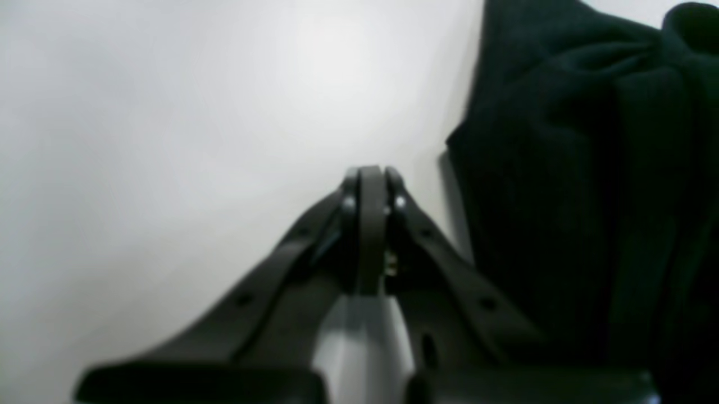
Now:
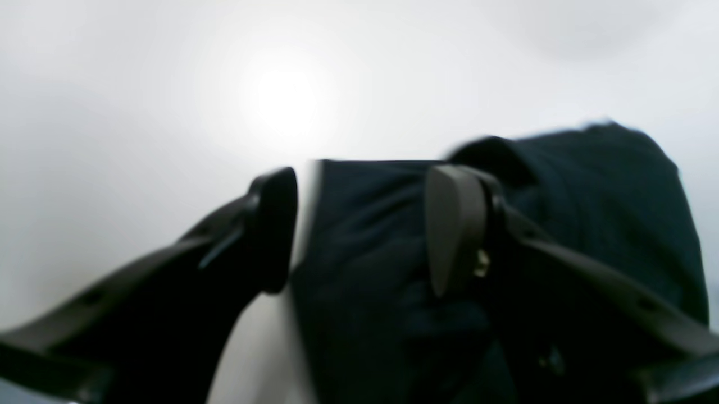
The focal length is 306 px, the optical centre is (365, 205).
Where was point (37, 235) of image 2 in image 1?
[126, 15]
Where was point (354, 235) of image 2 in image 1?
[553, 82]
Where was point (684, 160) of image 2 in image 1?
out of view
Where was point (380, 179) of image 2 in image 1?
[581, 25]
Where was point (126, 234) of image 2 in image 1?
[242, 37]
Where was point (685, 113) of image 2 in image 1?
out of view
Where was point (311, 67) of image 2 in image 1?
out of view
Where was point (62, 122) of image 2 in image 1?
out of view
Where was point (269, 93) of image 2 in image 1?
out of view
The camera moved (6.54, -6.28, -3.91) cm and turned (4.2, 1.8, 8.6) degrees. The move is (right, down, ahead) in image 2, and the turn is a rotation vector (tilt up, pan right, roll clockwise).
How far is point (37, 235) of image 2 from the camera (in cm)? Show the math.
Same point in image 1: (126, 15)
Lens distortion: too large to triangulate
Estimated depth ≈ 15.0 cm
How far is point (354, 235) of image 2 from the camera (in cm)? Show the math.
Same point in image 1: (553, 82)
Lens distortion: small
Corrected for the turn = (553, 82) rotated by (-4.2, -1.8, -8.6) degrees = (517, 85)
Shift in x = 517 - 354 = 163 px
Pixels from centre = 517 - 365 = 152 px
Depth = (focal length × move right - pixels from centre × move ahead) / shift = (306 × 6.54 - 152 × (-3.91)) / 163 = (2001.24 - (-594.32)) / 163 = 2595.56 / 163 = 15.9 cm
